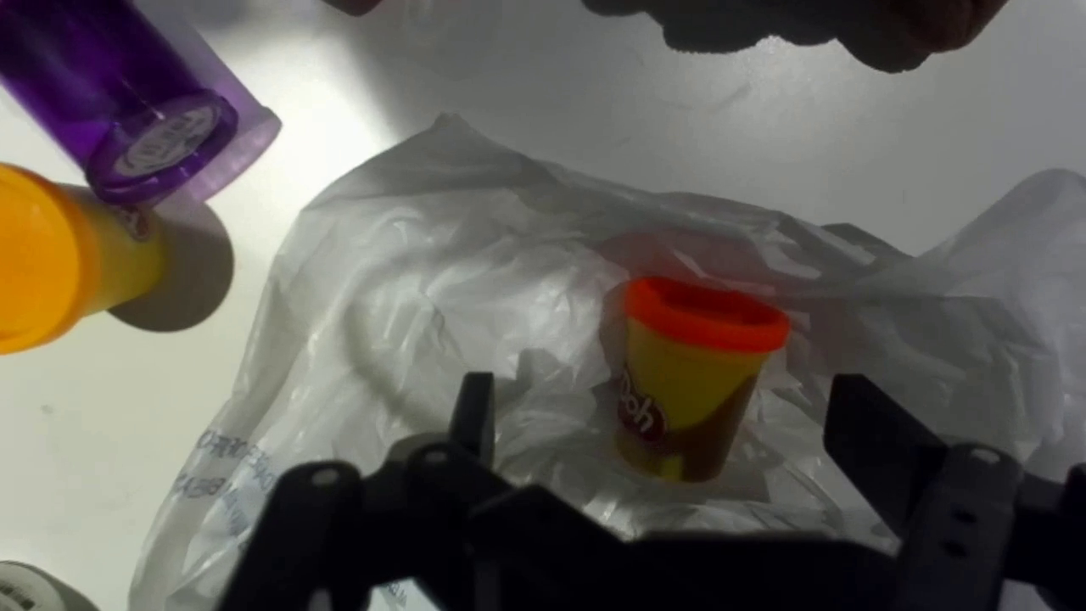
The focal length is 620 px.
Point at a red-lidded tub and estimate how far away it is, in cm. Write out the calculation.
Pixel: (691, 382)
Edges: (673, 481), (711, 288)
Apparent size = sqrt((711 - 673)^2 + (481 - 288)^2) = 197 px
True size: about 6.3 cm
Depth = focal length * true size / apparent size = 620 * 6.3 / 197 = 19.8 cm
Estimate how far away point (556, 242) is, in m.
0.193
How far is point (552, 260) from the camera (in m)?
0.194
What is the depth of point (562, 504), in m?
0.094
